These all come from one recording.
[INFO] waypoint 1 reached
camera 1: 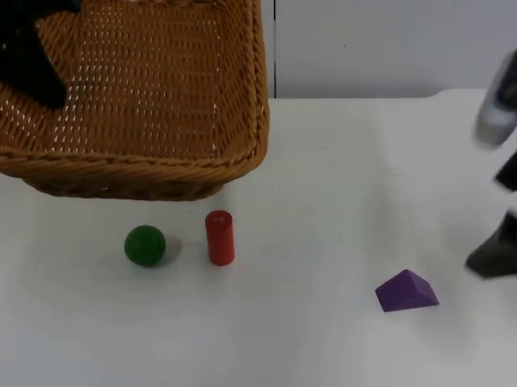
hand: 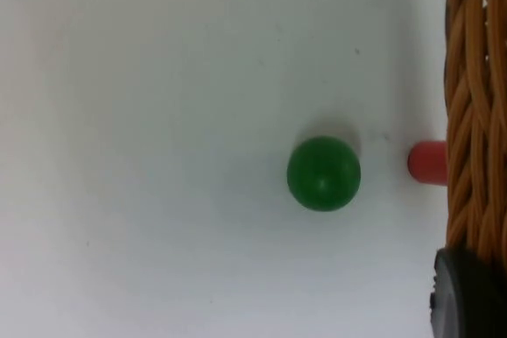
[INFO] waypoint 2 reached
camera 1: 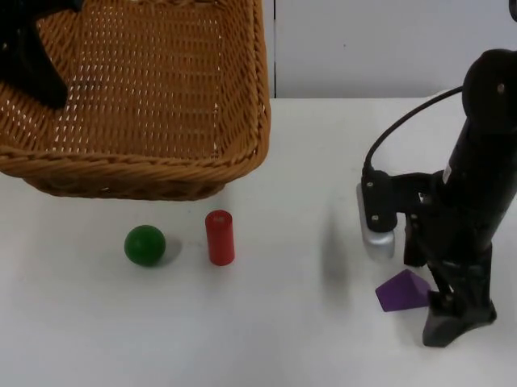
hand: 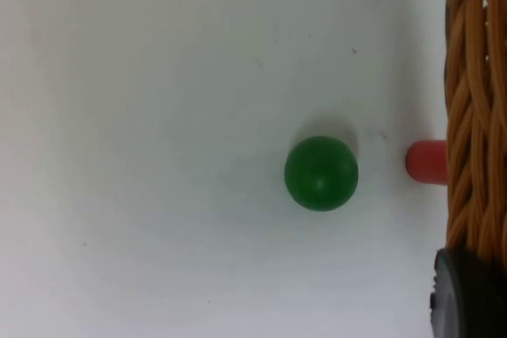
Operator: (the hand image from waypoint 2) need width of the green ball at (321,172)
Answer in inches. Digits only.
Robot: 1.7
